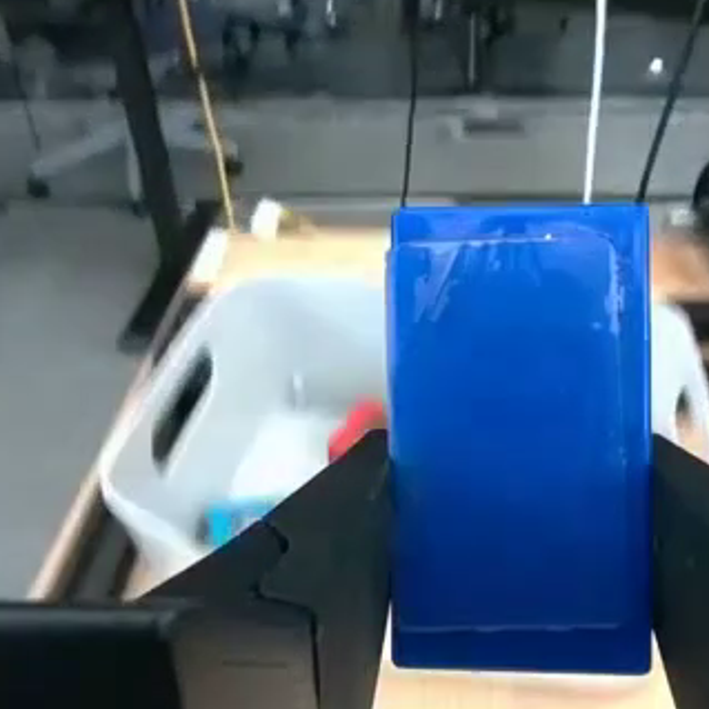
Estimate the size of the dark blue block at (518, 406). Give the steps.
Physical span ≈ 6.0 cm
Endpoints: (516, 210), (522, 668)
Span in pixels = √((522 - 516)² + (668 - 210)²) = 458 px
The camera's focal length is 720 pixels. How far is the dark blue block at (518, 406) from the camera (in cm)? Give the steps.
Distance = focal length · physical span / span in pixels = 720 · 6.0 / 458 = 9.4 cm
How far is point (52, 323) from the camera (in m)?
1.82
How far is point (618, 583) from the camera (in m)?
0.09
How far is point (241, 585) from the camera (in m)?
0.06
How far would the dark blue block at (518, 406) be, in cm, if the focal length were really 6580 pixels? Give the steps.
Distance = focal length · physical span / span in pixels = 6580 · 6.0 / 458 = 86.2 cm
